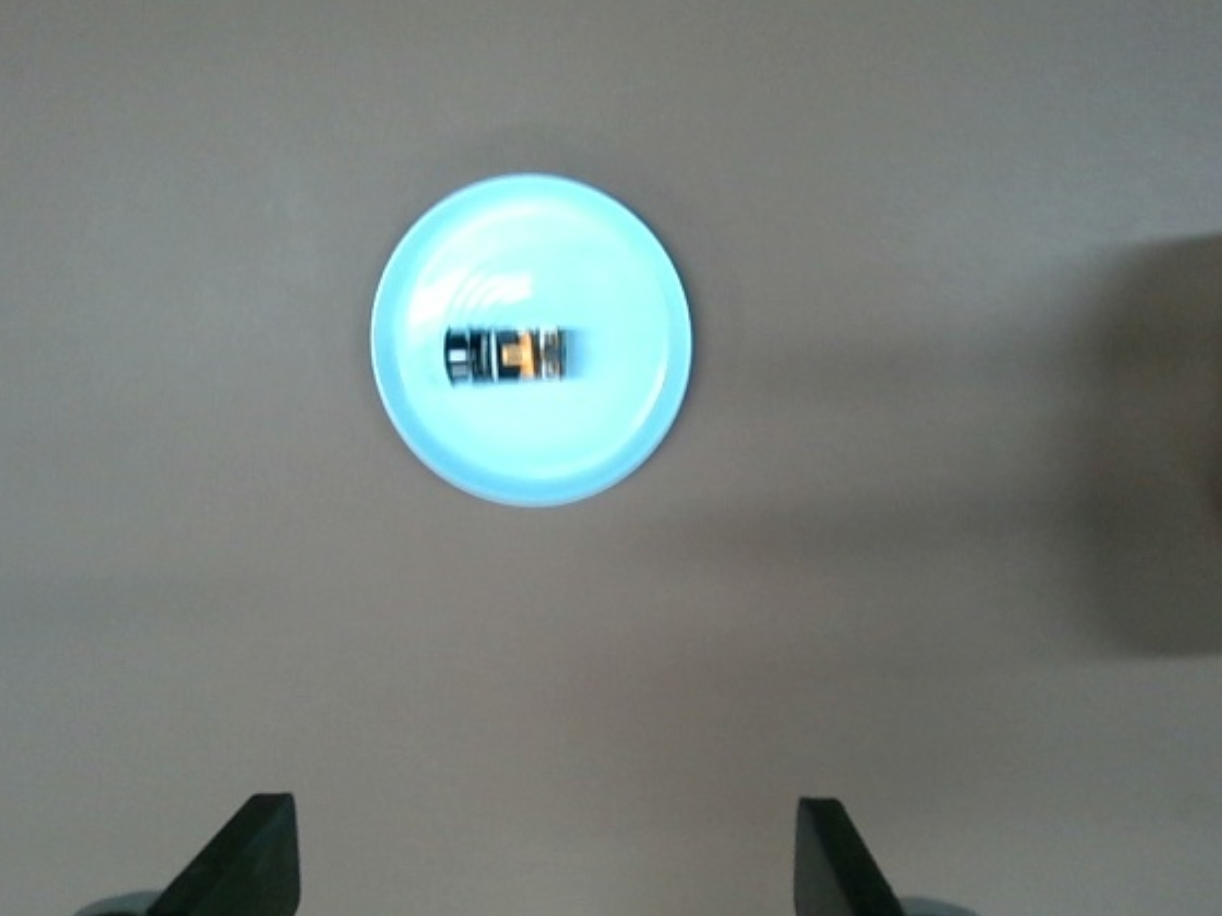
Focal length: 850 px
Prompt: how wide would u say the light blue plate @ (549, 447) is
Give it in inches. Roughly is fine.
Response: 7 in.

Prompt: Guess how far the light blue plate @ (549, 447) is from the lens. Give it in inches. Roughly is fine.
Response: 20 in.

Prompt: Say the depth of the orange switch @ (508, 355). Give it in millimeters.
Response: 477 mm.

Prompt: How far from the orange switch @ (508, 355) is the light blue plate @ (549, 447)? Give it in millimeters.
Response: 64 mm.

